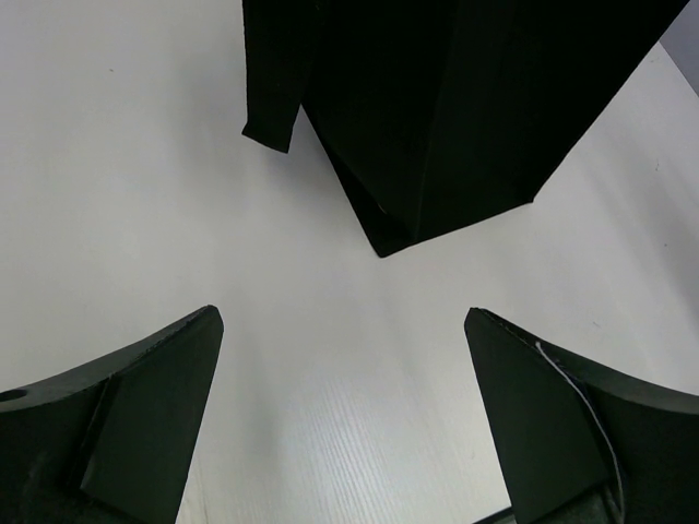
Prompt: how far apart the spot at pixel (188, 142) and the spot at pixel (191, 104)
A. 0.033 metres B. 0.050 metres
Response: B. 0.050 metres

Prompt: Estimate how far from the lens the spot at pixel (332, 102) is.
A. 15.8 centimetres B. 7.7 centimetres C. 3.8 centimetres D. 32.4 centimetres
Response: D. 32.4 centimetres

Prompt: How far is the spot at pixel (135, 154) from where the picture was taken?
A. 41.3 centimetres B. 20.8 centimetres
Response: A. 41.3 centimetres

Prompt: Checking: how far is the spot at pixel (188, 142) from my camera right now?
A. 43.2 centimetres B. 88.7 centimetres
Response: A. 43.2 centimetres

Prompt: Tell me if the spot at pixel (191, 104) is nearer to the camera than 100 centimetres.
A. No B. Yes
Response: B. Yes

